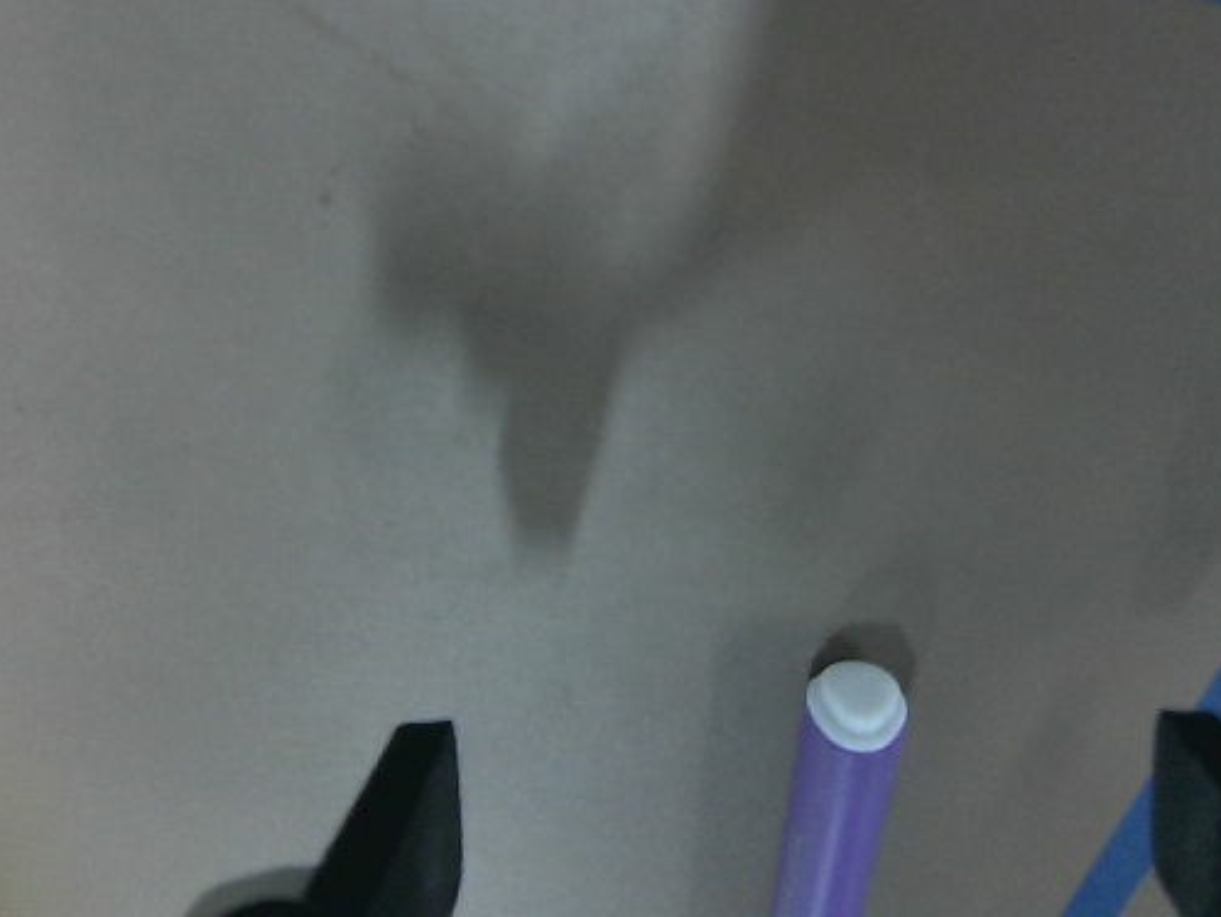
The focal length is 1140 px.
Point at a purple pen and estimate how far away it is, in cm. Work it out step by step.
Pixel: (854, 722)
Edge pixels: (792, 785), (891, 800)
Span in the image = sqrt((891 - 792)**2 + (800 - 785)**2) = 100 px
Physical span ~ 1.5 cm
Depth = focal length * physical span / span in the image = 1140 * 1.5 / 100 = 17.1 cm
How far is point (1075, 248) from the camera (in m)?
0.143
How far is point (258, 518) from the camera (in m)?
0.166
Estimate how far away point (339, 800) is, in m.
0.194
